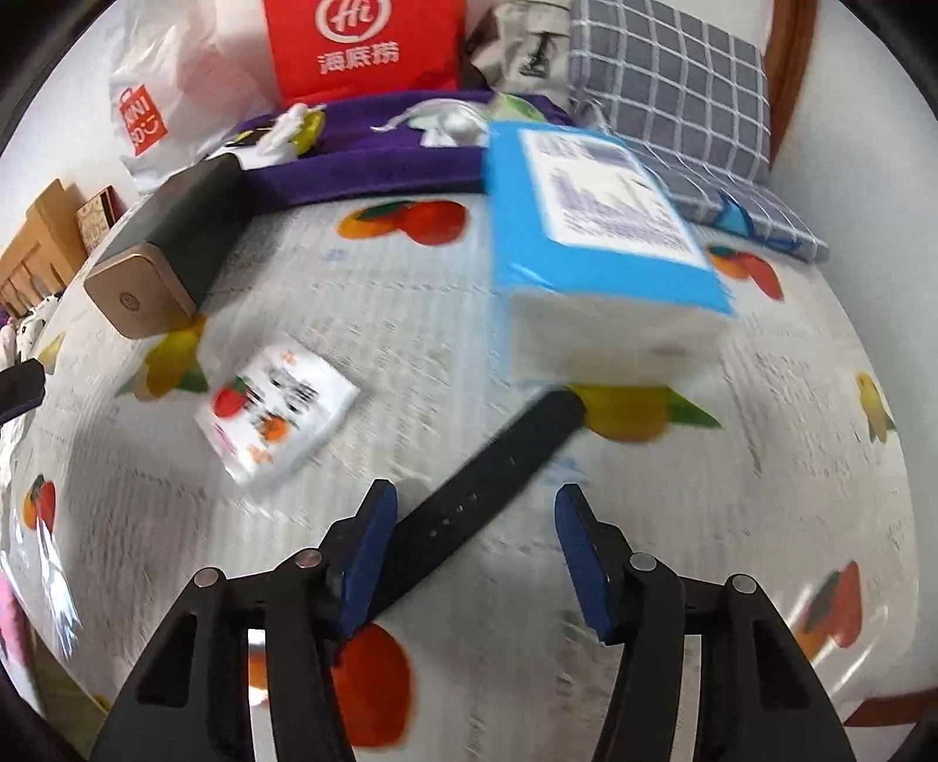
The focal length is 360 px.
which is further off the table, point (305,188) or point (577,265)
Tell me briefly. It's point (577,265).
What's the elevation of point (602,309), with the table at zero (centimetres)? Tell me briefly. Its height is 4.8 cm.
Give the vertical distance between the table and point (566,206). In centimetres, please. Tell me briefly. Its height is 5.8 cm.
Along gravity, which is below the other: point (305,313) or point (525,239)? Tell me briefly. It's point (305,313).
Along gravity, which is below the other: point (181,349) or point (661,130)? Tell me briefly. It's point (181,349).
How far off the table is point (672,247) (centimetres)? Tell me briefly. It's 5.6 cm up.
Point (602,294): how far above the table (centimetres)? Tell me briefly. It's 5.4 cm up.
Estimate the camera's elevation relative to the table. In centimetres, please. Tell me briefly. The camera is at 12.6 cm.
